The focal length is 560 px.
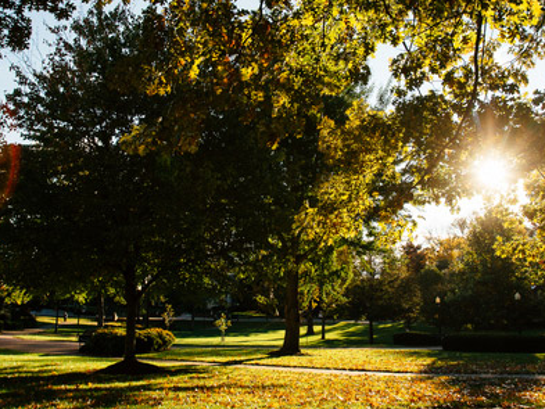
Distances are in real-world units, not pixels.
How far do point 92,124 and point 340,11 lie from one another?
8.15 metres

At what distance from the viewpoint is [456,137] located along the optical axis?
31.3ft

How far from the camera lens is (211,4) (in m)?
7.54

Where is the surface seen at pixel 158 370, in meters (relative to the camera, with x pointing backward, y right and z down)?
(-16.03, -3.12, 4.58)

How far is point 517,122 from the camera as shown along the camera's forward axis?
29.0 feet

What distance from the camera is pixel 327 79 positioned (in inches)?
356

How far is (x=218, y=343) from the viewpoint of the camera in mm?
36536

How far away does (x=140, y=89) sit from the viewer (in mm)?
8196

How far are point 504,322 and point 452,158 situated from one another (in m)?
34.0

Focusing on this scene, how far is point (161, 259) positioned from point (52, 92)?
5.15m

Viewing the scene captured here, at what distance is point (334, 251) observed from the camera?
2110 cm

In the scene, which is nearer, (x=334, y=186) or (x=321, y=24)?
(x=321, y=24)

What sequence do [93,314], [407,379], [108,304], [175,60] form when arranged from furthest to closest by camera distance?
[93,314] → [108,304] → [407,379] → [175,60]

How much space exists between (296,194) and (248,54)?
935 cm

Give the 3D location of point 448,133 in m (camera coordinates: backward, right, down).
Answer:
(-9.56, 3.06, -1.23)

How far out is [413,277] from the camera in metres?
41.8

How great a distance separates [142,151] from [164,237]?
6.42 meters

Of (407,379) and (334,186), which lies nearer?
(334,186)

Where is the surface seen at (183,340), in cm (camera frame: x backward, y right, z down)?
(-3996, -609, 936)

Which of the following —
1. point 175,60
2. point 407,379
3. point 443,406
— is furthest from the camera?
point 407,379

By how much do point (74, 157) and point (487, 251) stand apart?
31905 mm

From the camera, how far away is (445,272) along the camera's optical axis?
146ft

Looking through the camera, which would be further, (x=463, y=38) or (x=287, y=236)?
(x=287, y=236)
